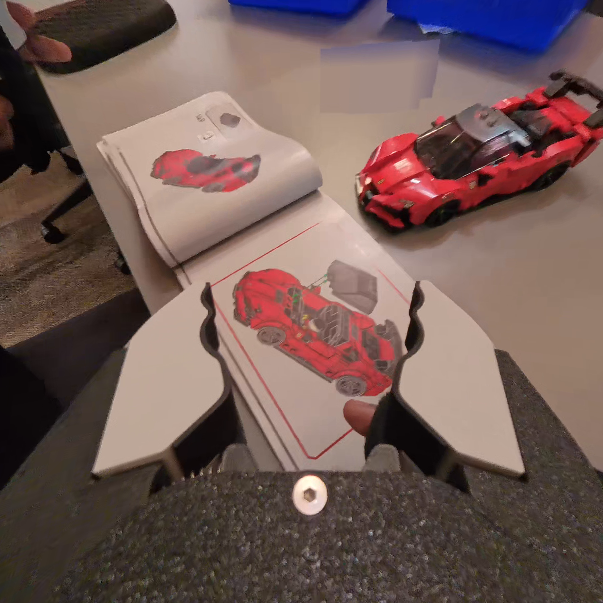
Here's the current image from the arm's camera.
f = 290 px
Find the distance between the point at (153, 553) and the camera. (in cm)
about 4.5 centimeters

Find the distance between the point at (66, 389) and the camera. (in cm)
about 30.5 centimeters

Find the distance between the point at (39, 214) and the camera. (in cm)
about 130.8 centimeters

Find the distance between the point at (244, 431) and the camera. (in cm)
about 15.9 centimeters

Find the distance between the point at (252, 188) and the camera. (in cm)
about 20.2 centimeters

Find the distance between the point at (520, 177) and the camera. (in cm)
about 19.2 centimeters

